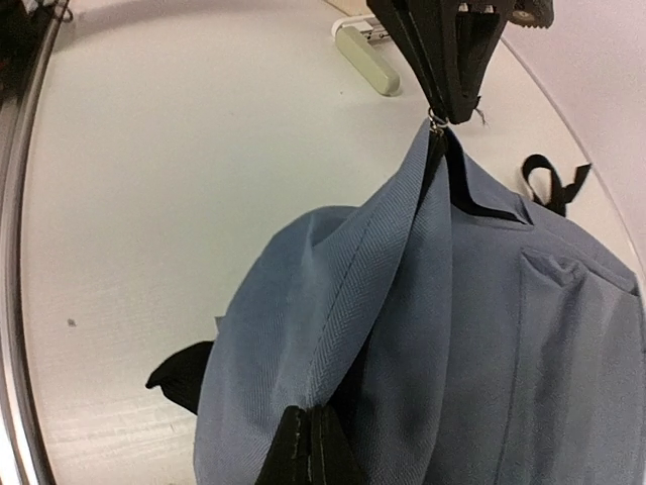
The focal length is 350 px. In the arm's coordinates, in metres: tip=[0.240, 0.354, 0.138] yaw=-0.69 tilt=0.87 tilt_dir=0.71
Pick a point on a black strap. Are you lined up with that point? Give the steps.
Black strap: at (561, 196)
Spot straight below the gripper: (277, 396)
Gap right in the picture ≈ 0.322 m
Gap up in the picture ≈ 0.192 m
Picture right, in the arm's axes = (cos(yaw), sin(yaw)) = (cos(-0.69), sin(-0.69)) = (0.771, -0.637)
Picture up, in the arm's axes = (-sin(yaw), cos(yaw)) = (0.637, 0.771)
Move = gap right × picture right + gap up × picture up = 0.322 × (0.771, -0.637) + 0.192 × (0.637, 0.771) = (0.371, -0.057) m
Target = tip + move = (0.240, 0.354) + (0.371, -0.057) = (0.611, 0.297) m
Length of the move = √(0.371² + (-0.057)²) = 0.375 m
Lined up (within 0.02 m)? 0.375 ≥ 0.02, so no
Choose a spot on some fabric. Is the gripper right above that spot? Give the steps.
Fabric: at (501, 376)
Spot straight below the gripper: (277, 396)
Gap right in the picture ≈ 0.148 m
Gap up in the picture ≈ 0.005 m
Picture right, in the arm's axes = (cos(yaw), sin(yaw)) = (cos(-0.69), sin(-0.69)) = (0.771, -0.637)
Picture up, in the arm's axes = (-sin(yaw), cos(yaw)) = (0.637, 0.771)
Move = gap right × picture right + gap up × picture up = 0.148 × (0.771, -0.637) + 0.005 × (0.637, 0.771) = (0.117, -0.090) m
Target = tip + move = (0.240, 0.354) + (0.117, -0.090) = (0.357, 0.264) m
Length of the move = √(0.117² + (-0.090)²) = 0.148 m
Lined up (within 0.02 m)? 0.148 ≥ 0.02, so no
